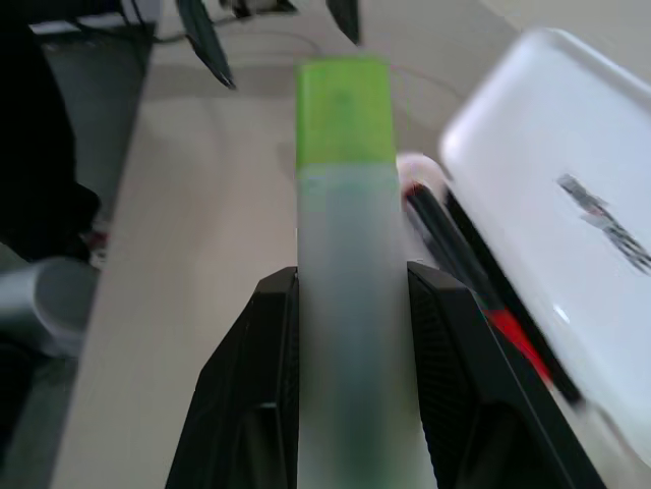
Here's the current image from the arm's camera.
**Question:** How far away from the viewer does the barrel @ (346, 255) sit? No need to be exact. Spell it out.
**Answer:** nine centimetres

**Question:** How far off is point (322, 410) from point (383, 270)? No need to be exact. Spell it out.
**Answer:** three centimetres

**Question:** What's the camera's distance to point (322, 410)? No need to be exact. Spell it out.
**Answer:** eight centimetres

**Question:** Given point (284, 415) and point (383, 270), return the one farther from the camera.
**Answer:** point (383, 270)

